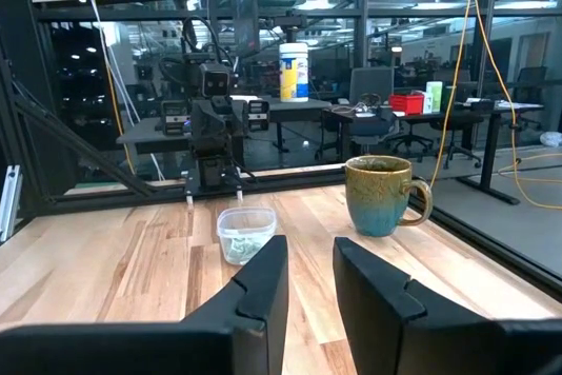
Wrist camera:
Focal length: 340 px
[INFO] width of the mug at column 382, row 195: 12.5 cm
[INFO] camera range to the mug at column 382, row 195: 49.7 cm
